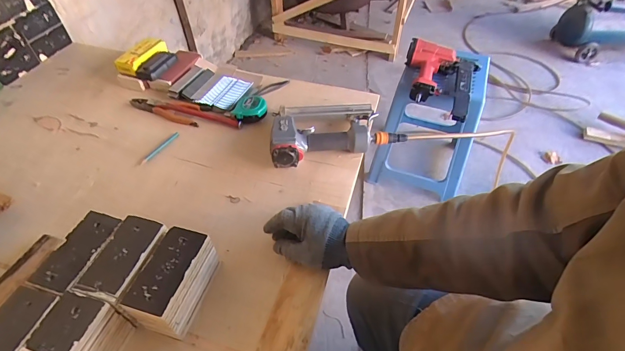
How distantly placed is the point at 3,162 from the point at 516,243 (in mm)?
890

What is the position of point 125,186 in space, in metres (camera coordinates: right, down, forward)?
(-0.351, 0.021, 0.645)

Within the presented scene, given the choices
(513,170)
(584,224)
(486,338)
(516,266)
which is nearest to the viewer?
(584,224)

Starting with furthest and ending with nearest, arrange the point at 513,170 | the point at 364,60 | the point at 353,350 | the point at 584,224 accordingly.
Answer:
the point at 364,60, the point at 513,170, the point at 353,350, the point at 584,224

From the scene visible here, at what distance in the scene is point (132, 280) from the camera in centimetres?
43.7

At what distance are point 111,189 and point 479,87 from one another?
122.6 centimetres

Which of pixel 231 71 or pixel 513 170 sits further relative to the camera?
pixel 513 170

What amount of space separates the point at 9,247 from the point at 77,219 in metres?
0.104

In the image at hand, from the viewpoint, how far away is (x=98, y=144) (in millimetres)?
723

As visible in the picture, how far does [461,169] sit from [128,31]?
1363 mm

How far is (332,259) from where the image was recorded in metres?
0.498

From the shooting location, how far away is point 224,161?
2.263 ft

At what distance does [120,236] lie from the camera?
47.6cm

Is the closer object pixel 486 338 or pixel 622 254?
pixel 622 254

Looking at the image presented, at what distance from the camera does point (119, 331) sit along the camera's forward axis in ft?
1.466

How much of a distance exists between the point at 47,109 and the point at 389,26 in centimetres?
197.1

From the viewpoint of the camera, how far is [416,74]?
3.889 ft

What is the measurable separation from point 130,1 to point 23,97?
571 millimetres

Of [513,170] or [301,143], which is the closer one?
[301,143]

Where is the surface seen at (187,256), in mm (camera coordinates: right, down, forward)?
(-167, 107, 458)

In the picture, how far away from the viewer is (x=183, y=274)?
0.440 meters

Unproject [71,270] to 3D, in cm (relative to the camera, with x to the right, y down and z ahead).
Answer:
(-31.0, 12.2, 44.1)

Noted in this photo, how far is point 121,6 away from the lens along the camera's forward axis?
1184 mm
